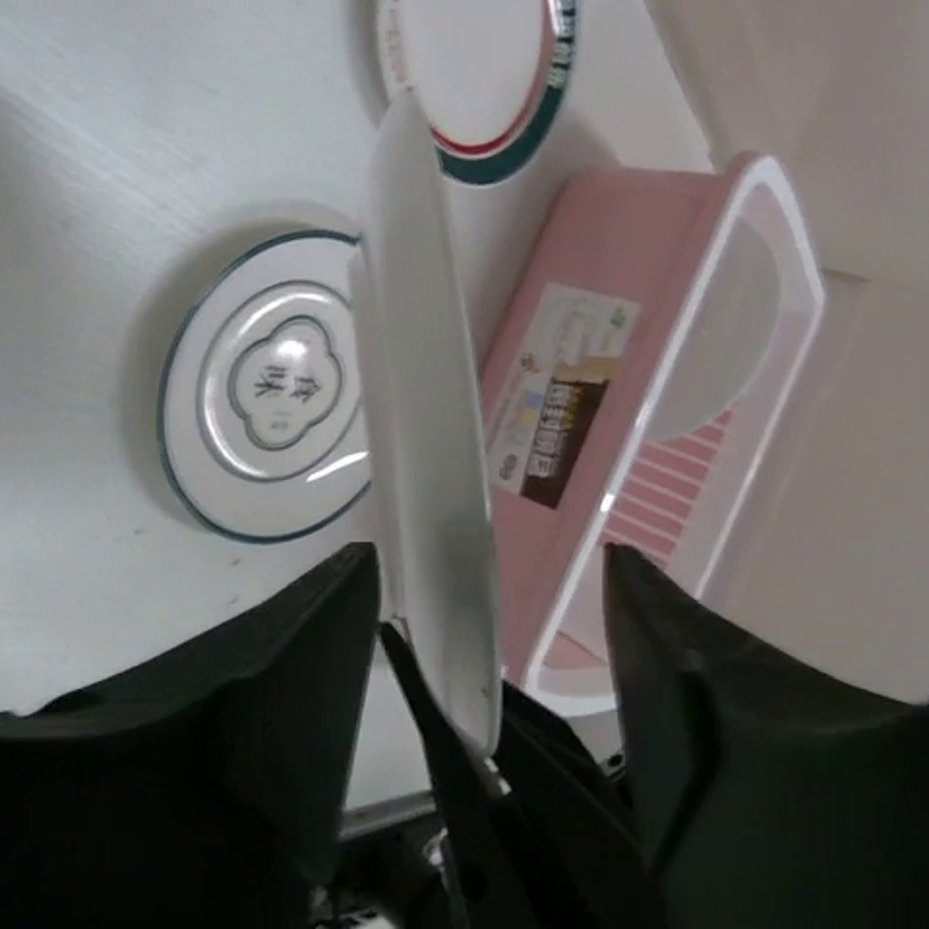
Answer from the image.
Dragging the big pink-and-white plastic dish rack @ column 660, row 320 to the right in the image: toward the centre or away from the centre? away from the centre
Tapping the big pink-and-white plastic dish rack @ column 660, row 320 on its left edge sends it which way, toward the centre or away from the centre of the image? away from the centre
